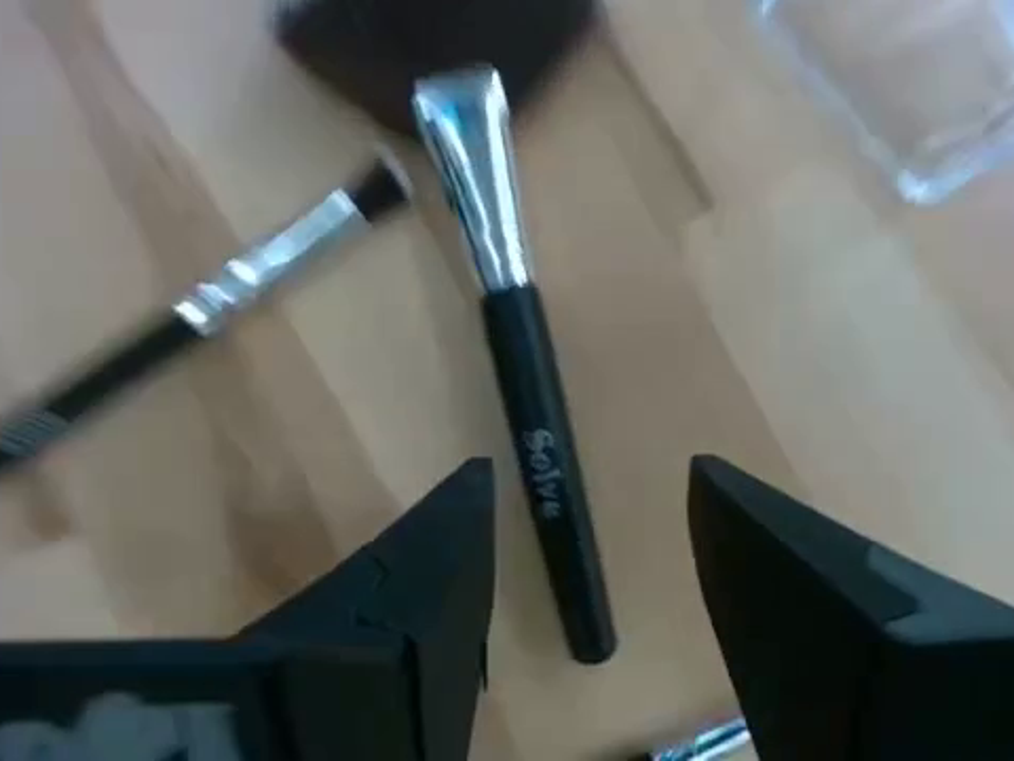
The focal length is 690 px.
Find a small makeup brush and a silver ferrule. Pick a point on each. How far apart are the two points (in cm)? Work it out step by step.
Small makeup brush: pixel (28, 430), depth ≈ 13.0 cm
Silver ferrule: pixel (461, 106), depth ≈ 13.3 cm
Gap in the image plane ≈ 10.4 cm
Depth gap = 13.3 - 13.0 = 0.3 cm
Total distance = sqrt(gap in the image plane^2 + depth gap^2) = sqrt(10.4^2 + 0.3^2) = 10.4 cm
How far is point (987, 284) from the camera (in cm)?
14.2
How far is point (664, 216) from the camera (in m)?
0.141
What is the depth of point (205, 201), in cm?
13.9
